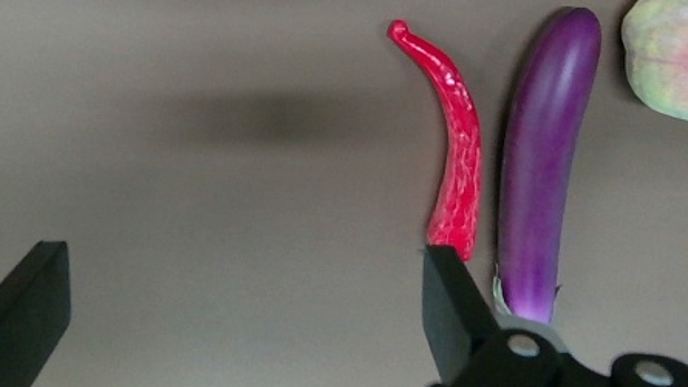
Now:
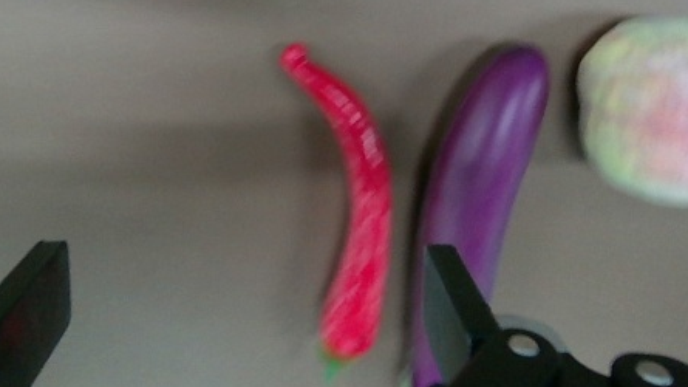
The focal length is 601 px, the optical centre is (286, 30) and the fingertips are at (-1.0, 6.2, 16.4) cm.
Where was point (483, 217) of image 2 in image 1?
[555, 144]
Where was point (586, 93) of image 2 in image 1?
[630, 43]
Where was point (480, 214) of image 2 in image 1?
[552, 142]
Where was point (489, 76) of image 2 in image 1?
[552, 35]
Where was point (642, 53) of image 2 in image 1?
[673, 8]
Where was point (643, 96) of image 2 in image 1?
[676, 41]
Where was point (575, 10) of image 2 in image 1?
out of view
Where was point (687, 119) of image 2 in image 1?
out of view
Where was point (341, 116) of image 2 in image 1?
[437, 75]
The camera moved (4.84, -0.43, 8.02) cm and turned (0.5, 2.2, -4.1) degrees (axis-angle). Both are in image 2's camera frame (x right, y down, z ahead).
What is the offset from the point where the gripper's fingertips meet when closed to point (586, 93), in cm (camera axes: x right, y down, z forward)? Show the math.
Match in image 1: (630, 43)
Lens distortion: small
Without the rotation = (630, 43) rotated by (-0.5, -2.2, 4.1) degrees = (598, 71)
Disparity in y = 71 - 93 = -22 px
Pixels from centre = 71 - 30 = 41 px
Depth = (focal length * move down - pixels from centre * move ahead) / disparity = (601 * (-0.43) - 41 * 8.02) / (-22) = (-258.43 - 328.82) / (-22) = -587.25 / (-22) = 26.7 cm
Right of the camera ~ 13.5 cm
Down from the camera ~ 2.8 cm
Offset = (right, down, depth) - fingertips = (13.5, 2.8, 26.7) - (-1.0, 6.2, 16.4) = (14.5, -3.4, 10.3) cm
Would the fingertips close on that exact spot? no
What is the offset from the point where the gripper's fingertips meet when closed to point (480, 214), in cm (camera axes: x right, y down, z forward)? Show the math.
Match in image 1: (552, 142)
Lens distortion: small
Without the rotation = (552, 142) rotated by (-0.5, -2.2, 4.1) degrees = (517, 163)
Disparity in y = 163 - 214 = -51 px
Pixels from centre = 163 - 30 = 133 px
Depth = (focal length * move down - pixels from centre * move ahead) / disparity = (601 * (-0.43) - 133 * 8.02) / (-51) = (-258.43 - 1066.66) / (-51) = -1325.09 / (-51) = 26.0 cm
Right of the camera = (x - centre x) * depth / focal length = (480 - 286) * 26.0 / 601 = 8.4 cm
Down from the camera = (y - centre y) * depth / focal length = (214 - 30) * 26.0 / 601 = 8.0 cm
Offset = (right, down, depth) - fingertips = (8.4, 8.0, 26.0) - (-1.0, 6.2, 16.4) = (9.4, 1.8, 9.6) cm
Would the fingertips close on that exact spot? no
